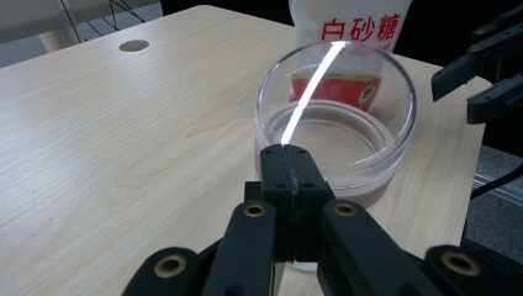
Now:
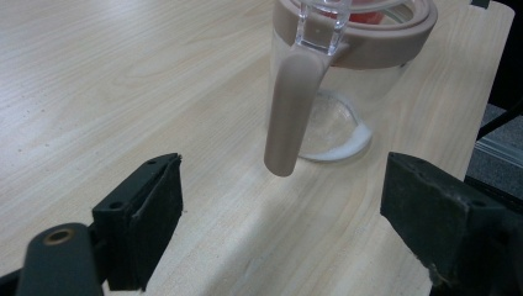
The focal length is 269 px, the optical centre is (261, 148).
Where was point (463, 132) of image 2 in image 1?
[448, 229]
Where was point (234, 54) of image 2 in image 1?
[229, 148]
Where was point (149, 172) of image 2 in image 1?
on the gripper
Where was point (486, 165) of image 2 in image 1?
[498, 210]
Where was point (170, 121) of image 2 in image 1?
[166, 227]
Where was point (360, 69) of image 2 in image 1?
hidden
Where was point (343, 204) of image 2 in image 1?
out of view
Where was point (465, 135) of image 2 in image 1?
[450, 232]
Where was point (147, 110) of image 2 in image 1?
[145, 215]
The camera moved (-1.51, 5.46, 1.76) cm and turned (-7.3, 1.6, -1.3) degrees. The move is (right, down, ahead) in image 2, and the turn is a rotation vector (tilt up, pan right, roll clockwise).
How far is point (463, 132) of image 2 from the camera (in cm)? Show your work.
In image 1: (448, 229)
Lens distortion: small
Corrected for the turn = (448, 229) rotated by (7.3, -1.6, 1.3) degrees = (430, 196)
Parallax in y = 196 - 132 = 64 px
Pixels from centre = 196 - 148 = 48 px
Depth = (focal length * move down - pixels from centre * move ahead) / parallax = (269 * 5.46 - 48 * 1.76) / 64 = (1468.74 - 84.48) / 64 = 1384.26 / 64 = 21.6 cm
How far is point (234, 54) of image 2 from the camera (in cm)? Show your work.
In image 1: (229, 148)
Lens distortion: small
Corrected for the turn = (229, 148) rotated by (7.3, -1.6, 1.3) degrees = (221, 113)
Parallax in y = 113 - 54 = 59 px
Pixels from centre = 113 - 148 = -35 px
Depth = (focal length * move down - pixels from centre * move ahead) / parallax = (269 * 5.46 - (-35) * 1.76) / 59 = (1468.74 - (-61.6)) / 59 = 1530.34 / 59 = 25.9 cm
